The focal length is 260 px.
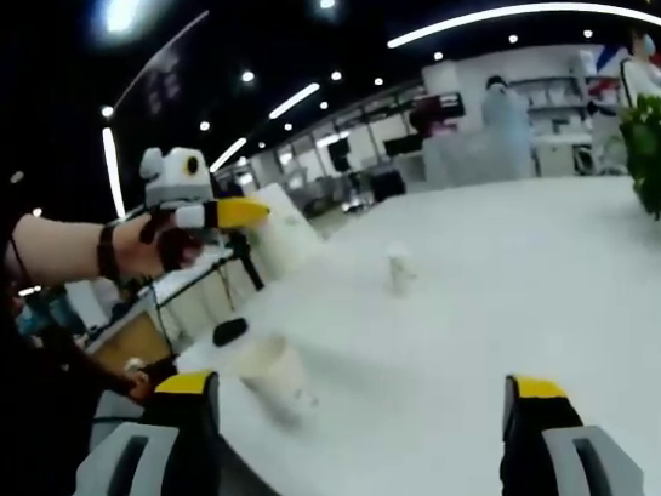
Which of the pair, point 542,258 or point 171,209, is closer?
point 171,209

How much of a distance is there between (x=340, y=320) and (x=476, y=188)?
870 millimetres

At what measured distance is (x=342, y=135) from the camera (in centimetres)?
535.6

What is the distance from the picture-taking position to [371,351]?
1.134ft

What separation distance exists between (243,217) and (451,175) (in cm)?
112.2

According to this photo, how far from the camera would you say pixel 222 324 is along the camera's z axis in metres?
0.561

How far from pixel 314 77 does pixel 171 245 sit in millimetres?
4720

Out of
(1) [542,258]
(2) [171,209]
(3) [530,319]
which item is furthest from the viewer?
(1) [542,258]

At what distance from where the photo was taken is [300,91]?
13.113 ft

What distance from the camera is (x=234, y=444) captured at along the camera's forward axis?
251mm

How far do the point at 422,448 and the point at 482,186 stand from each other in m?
1.068

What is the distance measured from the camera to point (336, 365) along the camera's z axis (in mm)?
343

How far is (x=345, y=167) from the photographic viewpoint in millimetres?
4919

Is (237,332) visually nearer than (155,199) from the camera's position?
No

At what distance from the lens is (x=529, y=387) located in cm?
6.7

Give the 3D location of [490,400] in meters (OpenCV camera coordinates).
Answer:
(0.160, 0.155, 0.191)

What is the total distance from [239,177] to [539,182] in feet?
19.520

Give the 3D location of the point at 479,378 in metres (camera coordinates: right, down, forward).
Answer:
(0.162, 0.144, 0.223)

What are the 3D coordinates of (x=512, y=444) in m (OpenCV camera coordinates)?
(0.060, 0.066, 0.051)

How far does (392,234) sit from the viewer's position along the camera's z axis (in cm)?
77.2

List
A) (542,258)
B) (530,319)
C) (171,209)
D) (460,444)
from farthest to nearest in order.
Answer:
(542,258), (530,319), (171,209), (460,444)

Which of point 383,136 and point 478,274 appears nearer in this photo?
point 478,274

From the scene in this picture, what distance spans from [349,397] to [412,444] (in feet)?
0.352
